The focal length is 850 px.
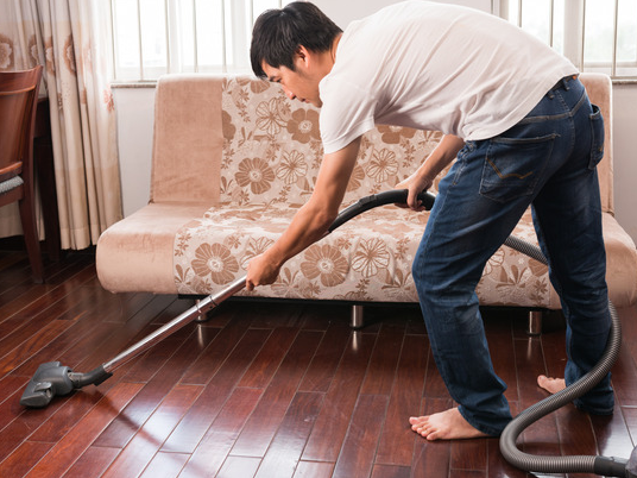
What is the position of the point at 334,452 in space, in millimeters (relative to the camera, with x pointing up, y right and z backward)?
(-501, 38, -2002)

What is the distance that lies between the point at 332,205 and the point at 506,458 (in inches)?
27.7

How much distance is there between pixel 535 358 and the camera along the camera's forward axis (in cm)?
253

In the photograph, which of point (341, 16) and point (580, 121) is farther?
point (341, 16)

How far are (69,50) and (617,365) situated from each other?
7.94 feet

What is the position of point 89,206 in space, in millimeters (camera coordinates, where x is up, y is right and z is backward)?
(138, -963, -3623)

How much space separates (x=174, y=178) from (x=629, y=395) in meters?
1.84

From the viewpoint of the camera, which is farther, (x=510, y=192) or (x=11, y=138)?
(x=11, y=138)

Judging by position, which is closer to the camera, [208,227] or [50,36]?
[208,227]

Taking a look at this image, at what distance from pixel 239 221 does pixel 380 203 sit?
90 centimetres

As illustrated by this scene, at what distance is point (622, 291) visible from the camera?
2.55 meters

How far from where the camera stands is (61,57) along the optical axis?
348 cm

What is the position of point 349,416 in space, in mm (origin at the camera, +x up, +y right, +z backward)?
(-455, 81, -2183)

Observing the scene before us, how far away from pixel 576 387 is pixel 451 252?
0.48 metres

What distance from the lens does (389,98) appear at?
1.70m

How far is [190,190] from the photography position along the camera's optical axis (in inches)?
129

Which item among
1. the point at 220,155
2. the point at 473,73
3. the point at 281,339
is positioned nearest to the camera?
the point at 473,73

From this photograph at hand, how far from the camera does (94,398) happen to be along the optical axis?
233cm

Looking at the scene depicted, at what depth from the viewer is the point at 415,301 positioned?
2717 mm

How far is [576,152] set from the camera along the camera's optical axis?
180 cm

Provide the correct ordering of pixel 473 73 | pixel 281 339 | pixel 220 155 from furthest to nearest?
pixel 220 155, pixel 281 339, pixel 473 73

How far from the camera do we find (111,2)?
12.1 feet

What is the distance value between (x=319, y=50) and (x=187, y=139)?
1637 millimetres
